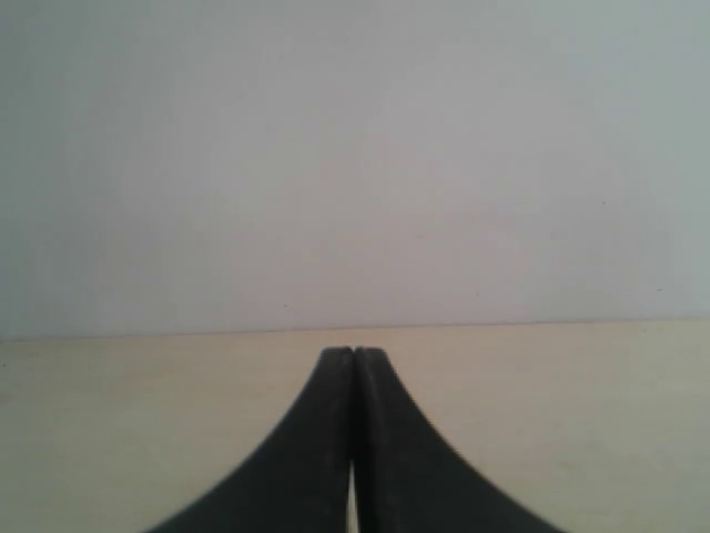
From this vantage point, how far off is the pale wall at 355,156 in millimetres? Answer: ~650 mm.
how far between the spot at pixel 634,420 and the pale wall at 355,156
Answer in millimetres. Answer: ~400 mm.
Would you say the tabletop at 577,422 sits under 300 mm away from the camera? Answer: No.
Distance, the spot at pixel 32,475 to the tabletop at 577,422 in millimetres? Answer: ~488 mm.
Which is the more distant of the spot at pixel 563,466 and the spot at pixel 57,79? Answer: The spot at pixel 57,79.
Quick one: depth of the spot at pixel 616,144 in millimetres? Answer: ~661 mm.
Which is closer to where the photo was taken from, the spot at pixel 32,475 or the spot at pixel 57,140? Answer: The spot at pixel 32,475.
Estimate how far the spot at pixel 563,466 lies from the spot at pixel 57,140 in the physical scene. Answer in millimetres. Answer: ~622 mm.
